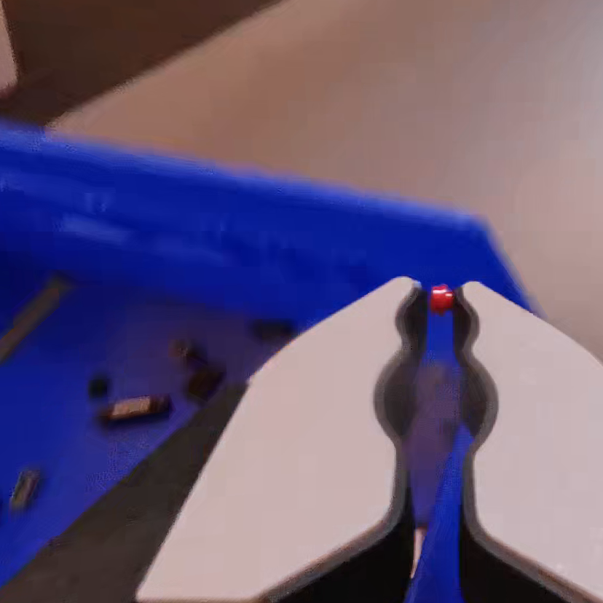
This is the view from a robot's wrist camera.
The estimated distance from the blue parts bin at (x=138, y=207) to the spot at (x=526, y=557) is 17.6 centimeters.
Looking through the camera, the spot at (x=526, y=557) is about 6.2 centimeters away.
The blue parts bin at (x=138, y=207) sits 21.0 centimeters from the camera.
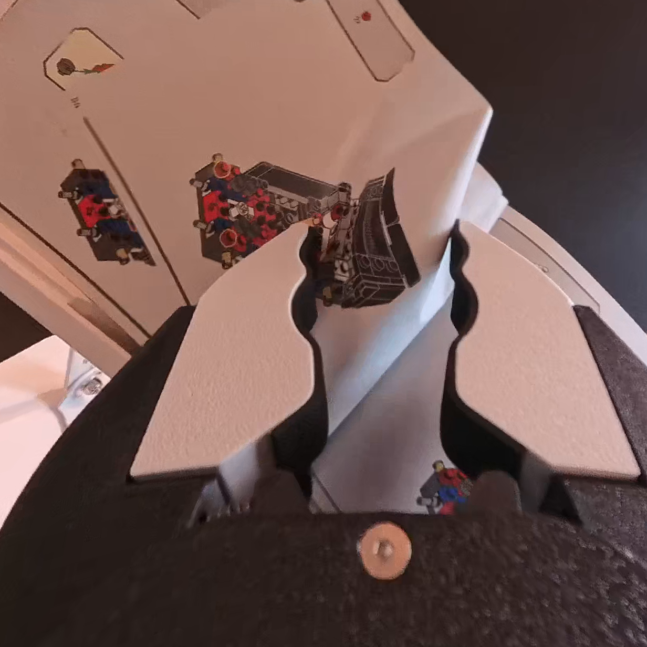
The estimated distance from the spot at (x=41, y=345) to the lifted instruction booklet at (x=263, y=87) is 27.7 centimeters.
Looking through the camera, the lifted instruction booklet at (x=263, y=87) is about 13.6 centimeters away.
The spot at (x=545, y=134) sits 14.2 centimeters from the camera.
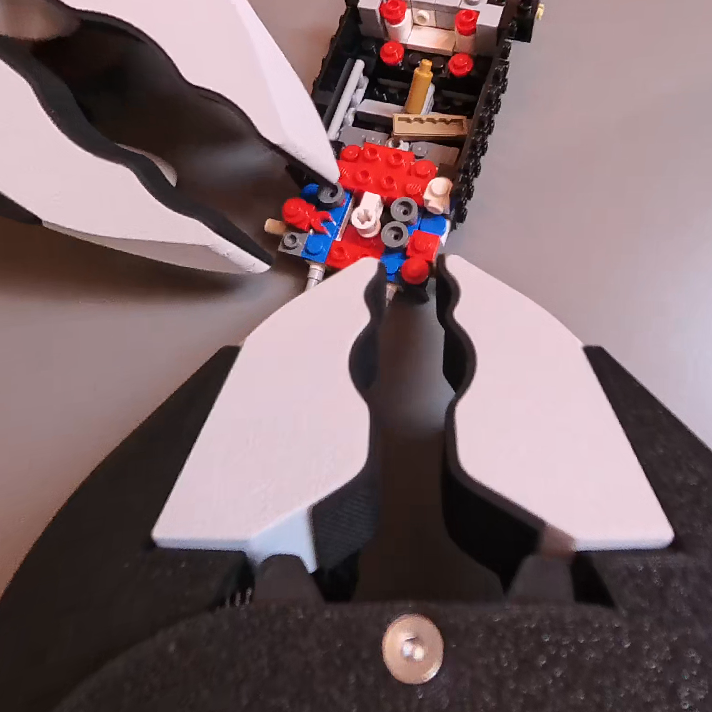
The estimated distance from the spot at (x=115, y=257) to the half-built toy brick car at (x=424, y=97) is 12.1 centimeters.
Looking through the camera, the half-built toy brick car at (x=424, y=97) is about 15.0 centimeters away.
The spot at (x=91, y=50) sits 20.6 centimeters from the camera.
